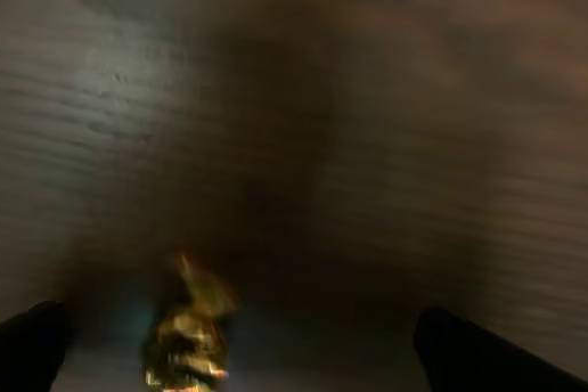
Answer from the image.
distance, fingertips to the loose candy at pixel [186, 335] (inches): 0.7
